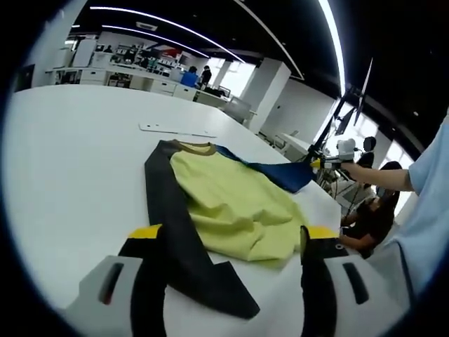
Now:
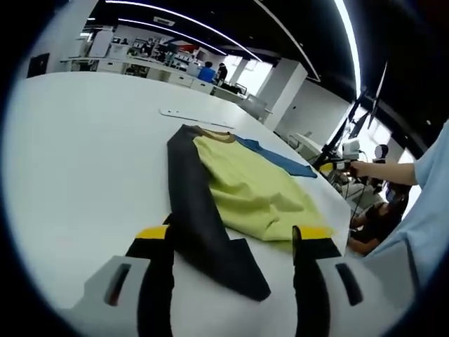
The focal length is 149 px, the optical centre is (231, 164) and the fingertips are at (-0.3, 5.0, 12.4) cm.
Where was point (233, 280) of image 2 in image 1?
[219, 303]
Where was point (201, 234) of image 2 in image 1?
[183, 259]
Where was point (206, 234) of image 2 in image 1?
[188, 258]
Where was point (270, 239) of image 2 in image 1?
[255, 258]
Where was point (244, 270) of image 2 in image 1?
[230, 291]
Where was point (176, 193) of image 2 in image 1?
[155, 217]
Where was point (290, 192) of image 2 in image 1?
[275, 205]
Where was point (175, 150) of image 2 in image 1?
[152, 172]
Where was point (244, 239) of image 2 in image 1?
[228, 261]
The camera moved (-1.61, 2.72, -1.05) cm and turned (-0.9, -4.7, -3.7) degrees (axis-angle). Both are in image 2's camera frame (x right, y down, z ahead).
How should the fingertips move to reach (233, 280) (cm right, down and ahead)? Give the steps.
Match in image 1: (219, 303)
Lens distortion: too large to triangulate
Depth by eye ≈ 11.8 cm
Right of the camera ≈ 0.2 cm
Down from the camera ≈ 11.9 cm
From the fingertips = (right, down, depth) - fingertips = (0.2, 11.9, 11.8) - (-0.3, 5.0, 12.4) = (0.5, 6.9, -0.6) cm
Would the fingertips close on that exact spot? no
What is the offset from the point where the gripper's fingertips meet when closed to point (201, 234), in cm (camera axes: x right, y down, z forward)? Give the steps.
Match in image 1: (183, 259)
Lens distortion: too large to triangulate
Depth by eye ≈ 14.0 cm
Right of the camera ≈ -3.1 cm
Down from the camera ≈ 7.3 cm
From the fingertips = (right, down, depth) - fingertips = (-3.1, 7.3, 14.0) - (-0.3, 5.0, 12.4) = (-2.8, 2.3, 1.6) cm
Would the fingertips close on that exact spot? no
